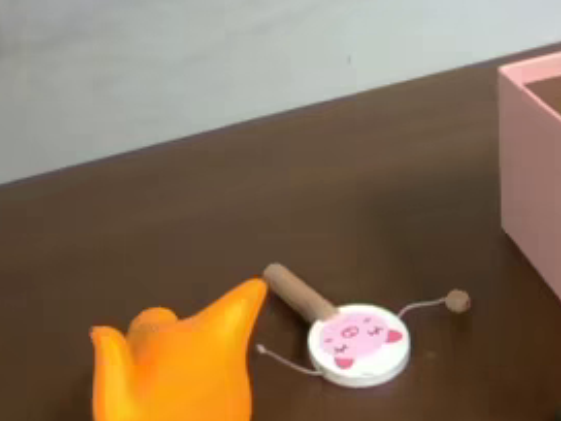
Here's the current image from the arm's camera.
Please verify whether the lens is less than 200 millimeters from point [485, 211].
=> No.
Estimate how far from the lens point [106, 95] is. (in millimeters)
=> Approx. 597 millimeters.
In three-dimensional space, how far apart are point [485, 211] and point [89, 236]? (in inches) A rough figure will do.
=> Approx. 11 inches.
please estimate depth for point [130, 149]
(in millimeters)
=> Approx. 625 millimeters.
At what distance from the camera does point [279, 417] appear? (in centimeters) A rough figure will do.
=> Approx. 31 centimeters.
